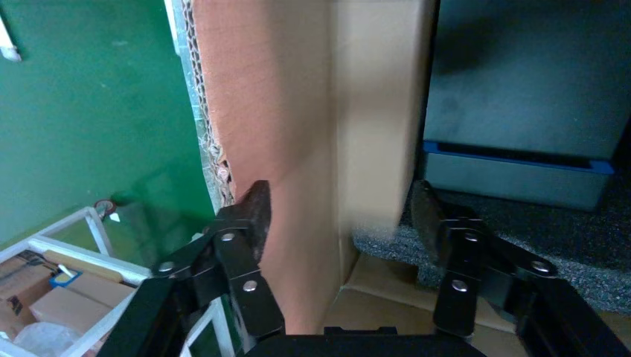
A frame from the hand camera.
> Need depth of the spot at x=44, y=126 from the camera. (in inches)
50.4 inches
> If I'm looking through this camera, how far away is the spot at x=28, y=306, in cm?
95.9 centimeters
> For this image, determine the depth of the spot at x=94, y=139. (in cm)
121.7 centimeters
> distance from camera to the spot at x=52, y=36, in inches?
41.5 inches
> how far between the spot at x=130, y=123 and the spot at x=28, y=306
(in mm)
633 millimeters
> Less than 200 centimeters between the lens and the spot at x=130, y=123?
Yep
